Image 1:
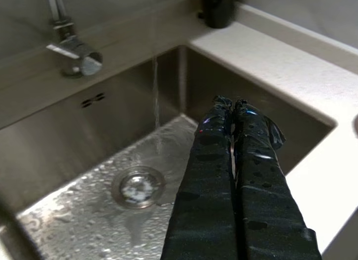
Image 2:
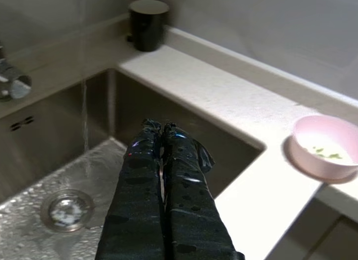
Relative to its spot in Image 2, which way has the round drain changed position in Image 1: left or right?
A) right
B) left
A) right
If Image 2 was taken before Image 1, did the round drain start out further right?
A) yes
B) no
B) no
